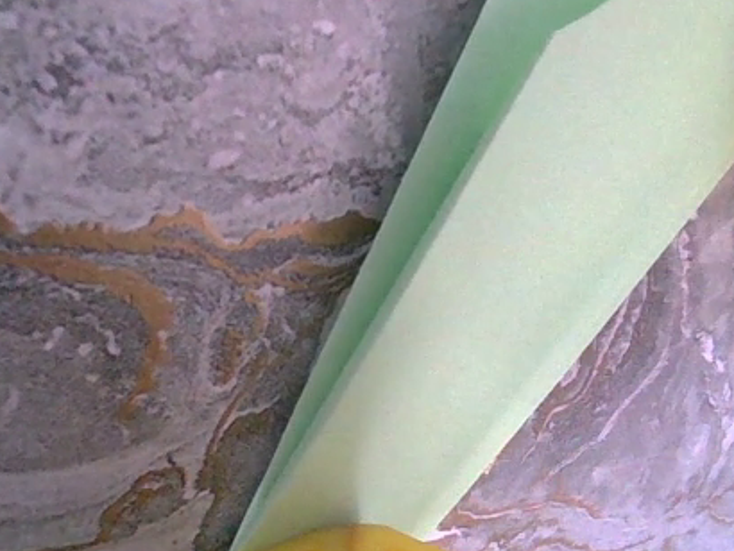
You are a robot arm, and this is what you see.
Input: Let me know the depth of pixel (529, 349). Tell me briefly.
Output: Pixel (529, 349) lies at roughly 9.4 centimeters from the camera.
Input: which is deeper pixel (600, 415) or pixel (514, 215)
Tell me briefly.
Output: Ranking pixel (600, 415) and pixel (514, 215) by depth, the farther comes out as pixel (600, 415).
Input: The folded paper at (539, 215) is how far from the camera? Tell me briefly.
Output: Measured from the camera, the folded paper at (539, 215) is 8.5 centimeters away.
